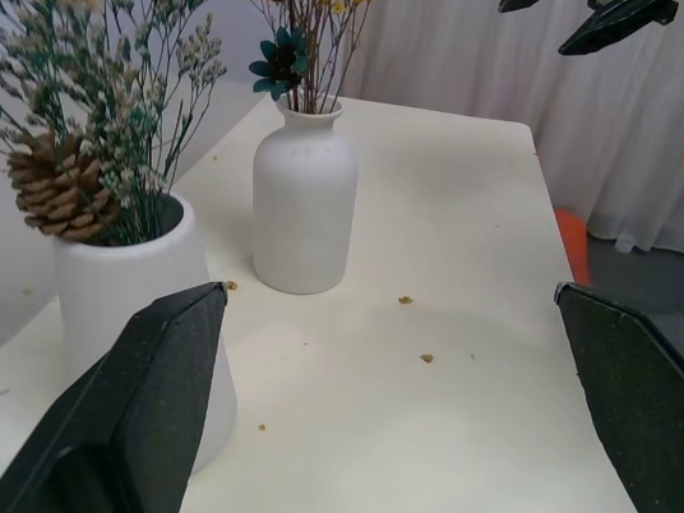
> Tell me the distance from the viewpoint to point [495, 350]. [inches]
13.8in
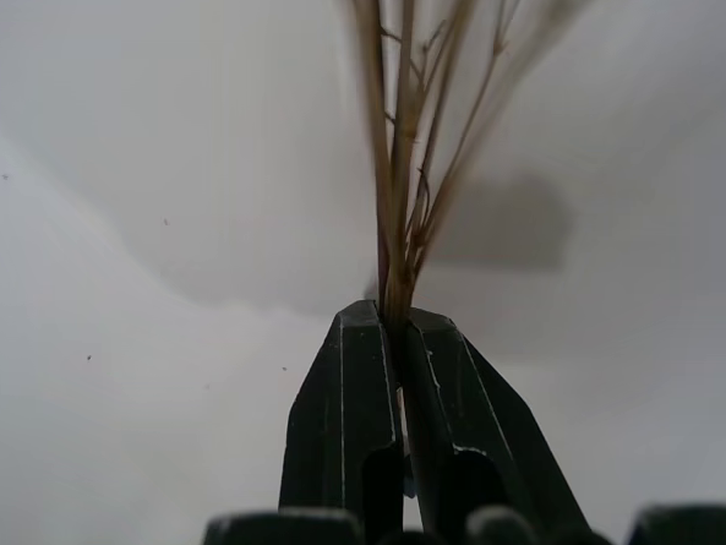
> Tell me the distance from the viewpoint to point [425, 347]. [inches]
3.0in
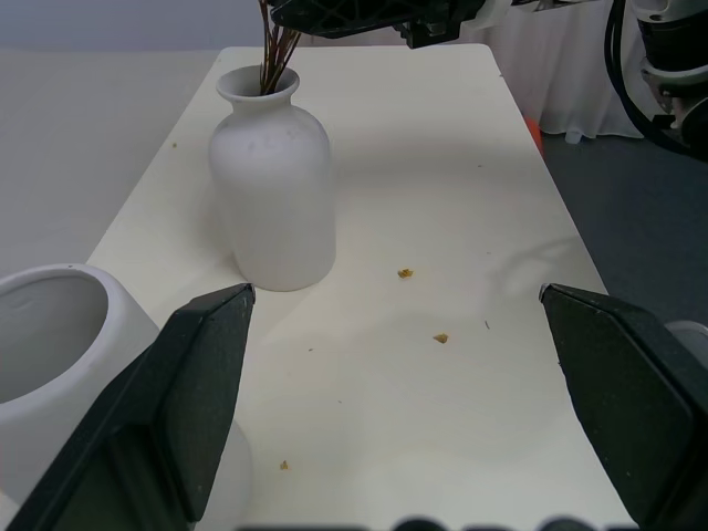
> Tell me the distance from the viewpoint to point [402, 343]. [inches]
11.0in
